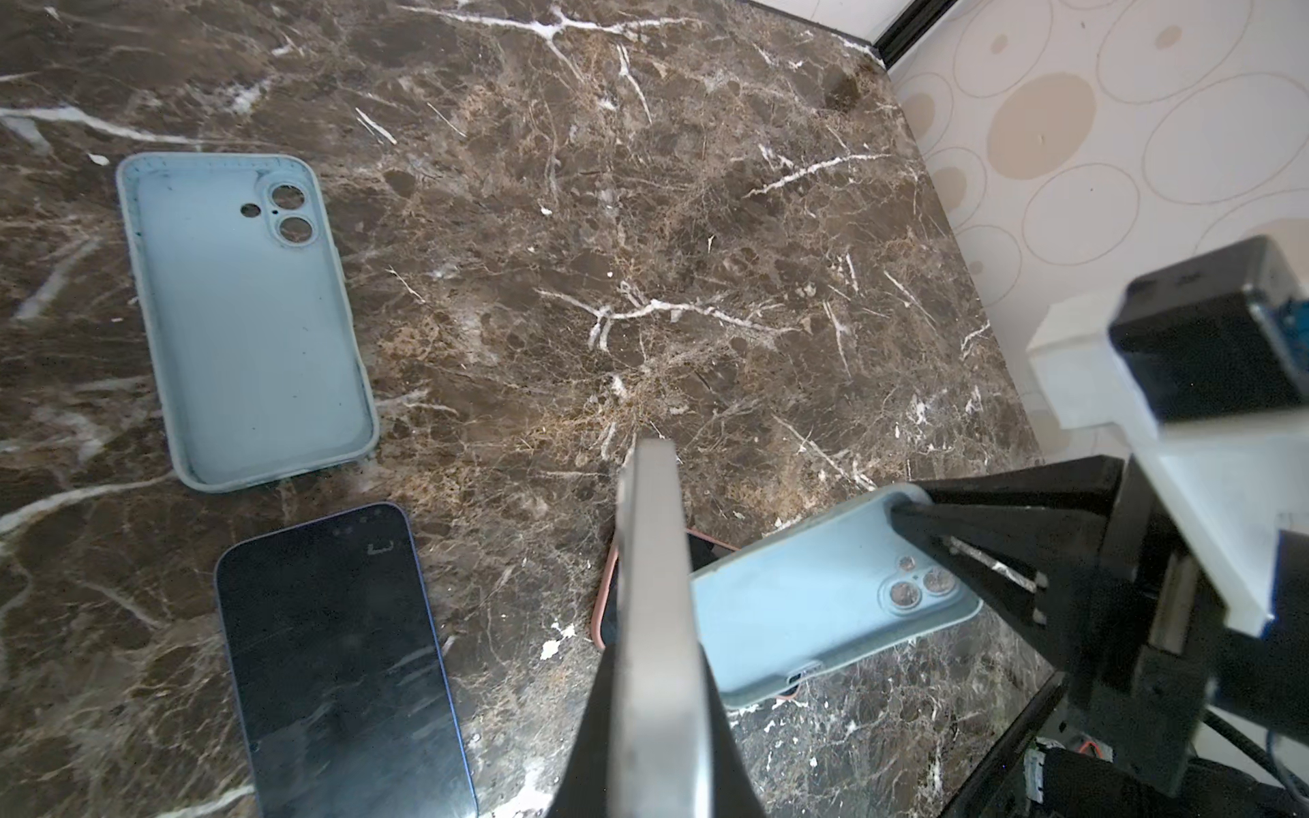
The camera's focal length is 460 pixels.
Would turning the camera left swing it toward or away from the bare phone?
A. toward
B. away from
A
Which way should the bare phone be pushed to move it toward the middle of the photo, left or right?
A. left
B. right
B
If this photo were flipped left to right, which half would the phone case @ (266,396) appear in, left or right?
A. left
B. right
B
